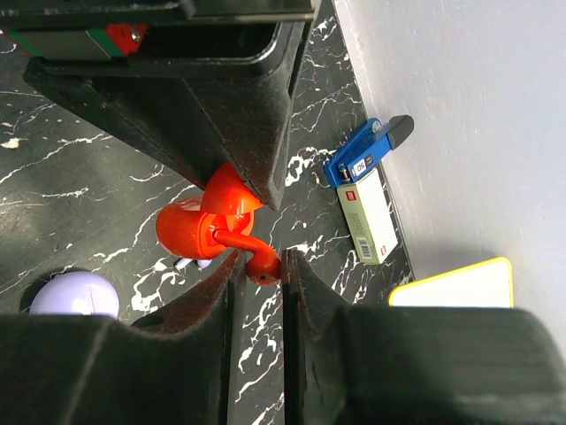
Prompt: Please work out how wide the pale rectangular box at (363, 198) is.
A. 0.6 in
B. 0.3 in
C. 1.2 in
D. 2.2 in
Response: D. 2.2 in

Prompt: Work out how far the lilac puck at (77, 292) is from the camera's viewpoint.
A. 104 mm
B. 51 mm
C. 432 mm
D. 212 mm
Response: D. 212 mm

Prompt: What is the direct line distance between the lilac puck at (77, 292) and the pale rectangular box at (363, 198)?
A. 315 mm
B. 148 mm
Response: A. 315 mm

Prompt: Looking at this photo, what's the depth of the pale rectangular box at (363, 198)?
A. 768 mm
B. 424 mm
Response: B. 424 mm

